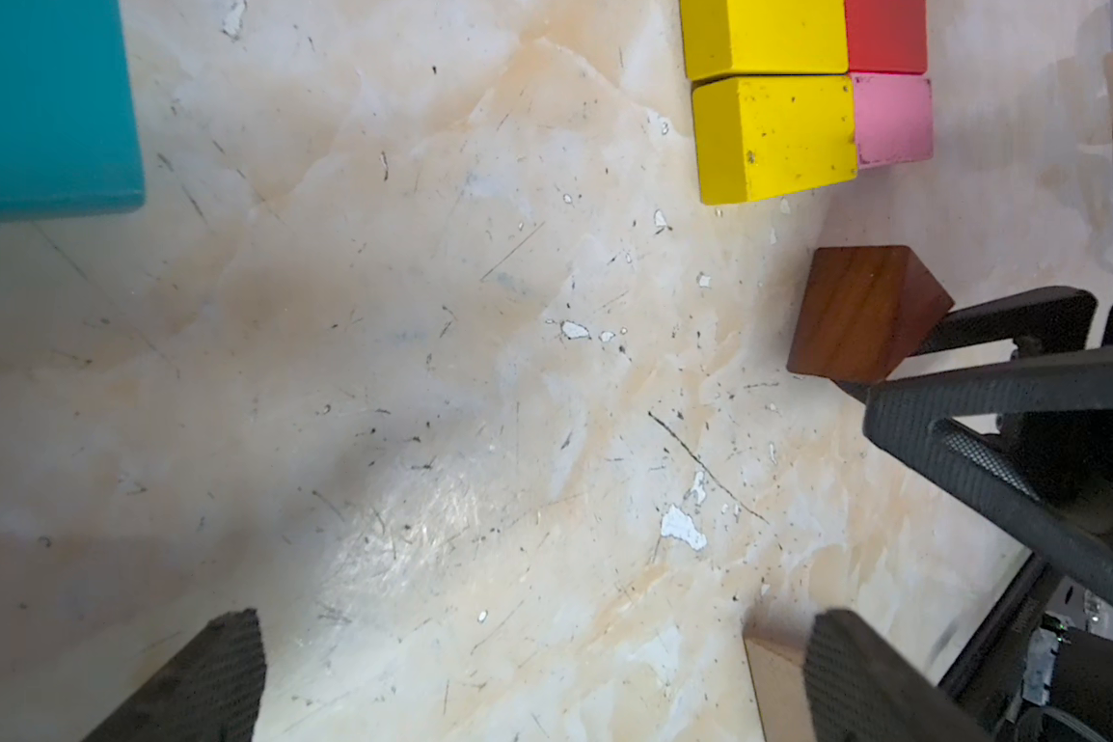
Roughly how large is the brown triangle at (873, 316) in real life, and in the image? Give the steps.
True span ≈ 4.0 cm
Opposite edges: (859, 383), (889, 245)
Span in pixels = √((889 - 859)² + (383 - 245)²) = 141 px
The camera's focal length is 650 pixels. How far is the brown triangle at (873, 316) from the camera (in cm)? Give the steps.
Depth = focal length × true span / span in pixels = 650 × 4.0 / 141 = 18.4 cm
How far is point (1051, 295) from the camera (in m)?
0.210
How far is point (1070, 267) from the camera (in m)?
0.410
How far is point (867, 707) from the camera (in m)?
0.080
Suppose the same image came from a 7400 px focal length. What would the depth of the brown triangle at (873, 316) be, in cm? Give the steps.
Depth = focal length × true span / span in pixels = 7400 × 4.0 / 141 = 209.9 cm
